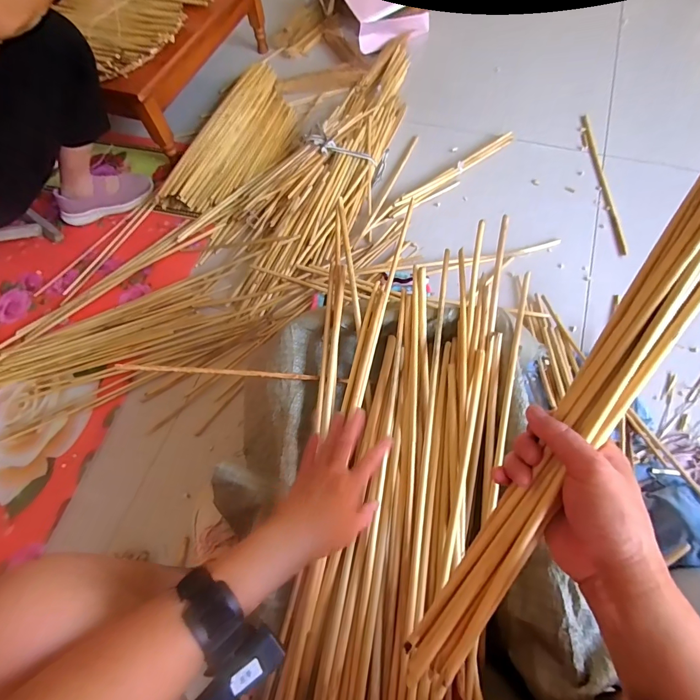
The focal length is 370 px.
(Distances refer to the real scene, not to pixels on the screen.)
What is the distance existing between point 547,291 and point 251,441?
74.0 centimetres

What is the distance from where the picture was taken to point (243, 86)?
3.949ft

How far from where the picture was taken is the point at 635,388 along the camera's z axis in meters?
0.262

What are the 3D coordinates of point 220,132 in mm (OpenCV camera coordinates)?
(-385, -645, 1110)

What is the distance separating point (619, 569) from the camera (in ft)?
0.739

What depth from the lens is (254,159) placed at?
3.681 ft

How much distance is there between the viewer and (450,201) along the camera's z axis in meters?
1.034

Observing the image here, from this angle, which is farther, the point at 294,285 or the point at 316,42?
the point at 316,42

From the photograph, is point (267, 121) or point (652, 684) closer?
point (652, 684)

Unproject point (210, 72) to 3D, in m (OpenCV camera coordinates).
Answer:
(-0.474, -0.946, 1.275)

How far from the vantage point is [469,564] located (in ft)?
0.992

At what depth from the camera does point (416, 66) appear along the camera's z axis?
1297mm

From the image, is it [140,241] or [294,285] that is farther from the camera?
[140,241]

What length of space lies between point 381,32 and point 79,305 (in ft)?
4.168

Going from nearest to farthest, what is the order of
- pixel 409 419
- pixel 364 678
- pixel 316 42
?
1. pixel 364 678
2. pixel 409 419
3. pixel 316 42

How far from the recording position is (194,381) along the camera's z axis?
85.3cm

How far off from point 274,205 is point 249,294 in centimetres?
26.7

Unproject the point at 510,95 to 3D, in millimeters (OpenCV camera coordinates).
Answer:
(517, -822, 1208)

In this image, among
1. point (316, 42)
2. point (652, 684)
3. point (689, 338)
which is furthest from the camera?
point (316, 42)

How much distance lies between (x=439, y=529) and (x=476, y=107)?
1.270 meters

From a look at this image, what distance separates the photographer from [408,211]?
39.97 inches

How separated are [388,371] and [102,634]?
40.2cm

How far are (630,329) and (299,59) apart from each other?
156.3 cm
